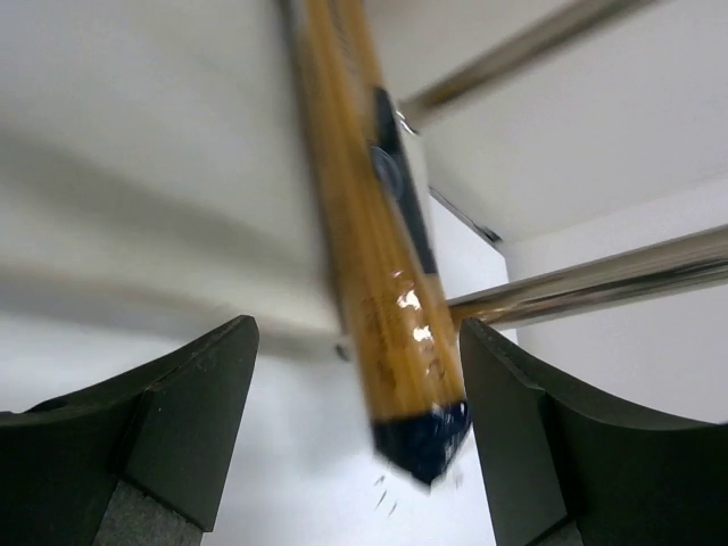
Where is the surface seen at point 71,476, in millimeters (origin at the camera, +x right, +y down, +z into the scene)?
(-42, 28, 61)

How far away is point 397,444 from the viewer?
18.4 centimetres

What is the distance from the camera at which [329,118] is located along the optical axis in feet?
0.706

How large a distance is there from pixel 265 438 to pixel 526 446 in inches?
7.20

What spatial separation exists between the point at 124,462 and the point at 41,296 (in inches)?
5.31

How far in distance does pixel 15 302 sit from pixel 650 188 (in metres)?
0.595

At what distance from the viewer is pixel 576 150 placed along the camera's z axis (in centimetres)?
46.3

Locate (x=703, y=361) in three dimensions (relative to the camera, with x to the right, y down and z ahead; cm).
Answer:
(34.7, 9.6, 46.4)

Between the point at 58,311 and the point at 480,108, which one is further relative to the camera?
the point at 480,108

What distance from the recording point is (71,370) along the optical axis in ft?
0.570

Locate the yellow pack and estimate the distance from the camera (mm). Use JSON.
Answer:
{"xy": [381, 273], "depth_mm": 196}

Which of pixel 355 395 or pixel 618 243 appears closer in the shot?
pixel 355 395

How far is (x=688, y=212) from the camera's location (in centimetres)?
51.5

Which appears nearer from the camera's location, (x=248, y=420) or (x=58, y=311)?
(x=58, y=311)

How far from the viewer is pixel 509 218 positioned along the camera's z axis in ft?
1.946

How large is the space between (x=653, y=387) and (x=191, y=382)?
52.9 cm

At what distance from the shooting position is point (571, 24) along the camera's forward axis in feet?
0.872

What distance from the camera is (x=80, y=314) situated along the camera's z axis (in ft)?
0.597
